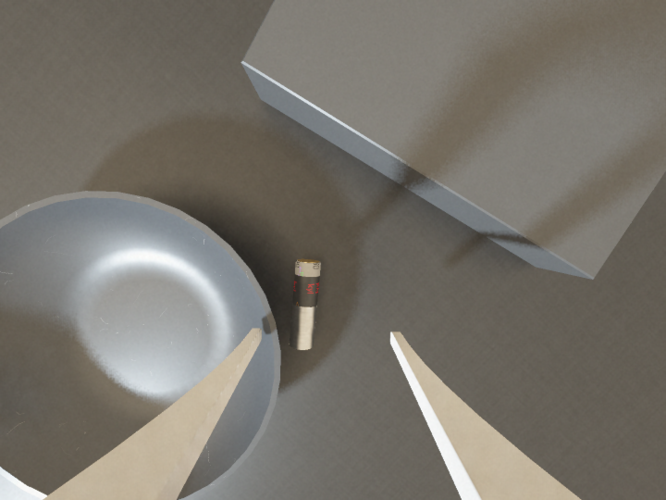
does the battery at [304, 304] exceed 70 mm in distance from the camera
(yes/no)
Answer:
yes
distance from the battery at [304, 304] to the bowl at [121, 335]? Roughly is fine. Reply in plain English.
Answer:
The vector from the battery at [304, 304] to the bowl at [121, 335] has a length of 111 mm.
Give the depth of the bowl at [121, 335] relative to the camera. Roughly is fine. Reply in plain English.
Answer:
In camera coordinates, the bowl at [121, 335] has a depth of 169 mm.
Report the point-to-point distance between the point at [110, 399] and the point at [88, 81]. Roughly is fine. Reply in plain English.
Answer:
The distance separating the point at [110, 399] and the point at [88, 81] is roughly 182 mm.
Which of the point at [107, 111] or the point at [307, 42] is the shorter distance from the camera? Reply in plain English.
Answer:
Out of the point at [107, 111] and the point at [307, 42], closest to the camera is the point at [307, 42].
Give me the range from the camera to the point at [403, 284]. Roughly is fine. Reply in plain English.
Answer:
Along the camera's viewing axis, the point at [403, 284] is 174 mm out.
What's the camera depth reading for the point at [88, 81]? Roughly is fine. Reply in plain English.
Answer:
In camera coordinates, the point at [88, 81] has a depth of 159 mm.
